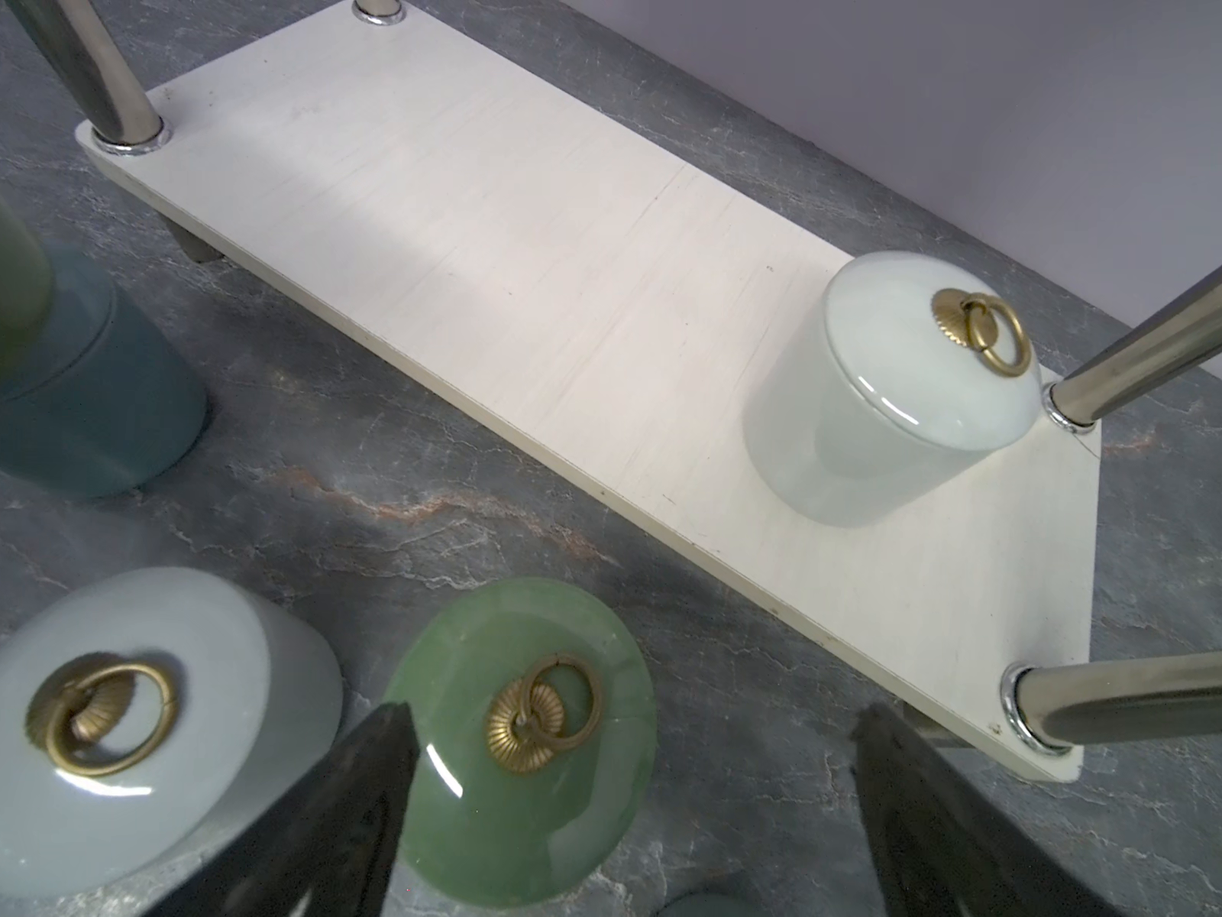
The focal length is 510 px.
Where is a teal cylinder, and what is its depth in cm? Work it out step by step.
Position in the image: (96, 413)
Edge pixels: (33, 481), (141, 310)
Apparent size = sqrt((141 - 33)^2 + (481 - 310)^2) = 202 px
Real size: about 7.8 cm
Depth = focal length * real size / apparent size = 510 * 7.8 / 202 = 19.7 cm
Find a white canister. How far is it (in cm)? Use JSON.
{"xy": [130, 714], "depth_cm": 13.2}
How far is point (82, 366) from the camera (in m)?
0.187
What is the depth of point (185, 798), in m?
0.128
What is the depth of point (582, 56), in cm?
45.6
